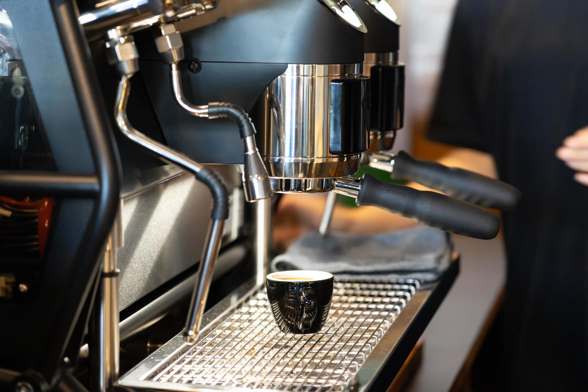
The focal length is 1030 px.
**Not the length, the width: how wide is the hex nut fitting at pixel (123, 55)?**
approximately 0.025 m

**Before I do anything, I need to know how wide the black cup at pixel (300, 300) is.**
approximately 0.066 m

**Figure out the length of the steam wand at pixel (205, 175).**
approximately 0.251 m

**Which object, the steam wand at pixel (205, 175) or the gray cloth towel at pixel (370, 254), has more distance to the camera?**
the gray cloth towel

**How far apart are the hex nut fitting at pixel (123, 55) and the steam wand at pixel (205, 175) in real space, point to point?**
approximately 0.120 m

